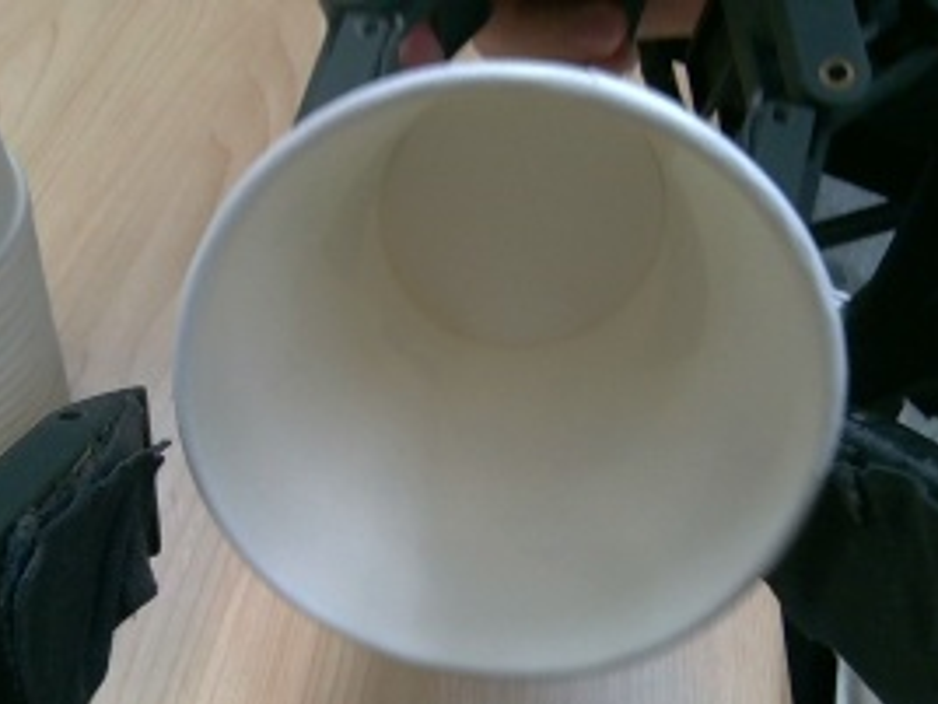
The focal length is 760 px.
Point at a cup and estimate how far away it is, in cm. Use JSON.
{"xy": [512, 383], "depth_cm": 13.5}
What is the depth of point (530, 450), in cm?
11.8
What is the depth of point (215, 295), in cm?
7.9
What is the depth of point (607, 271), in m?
0.130
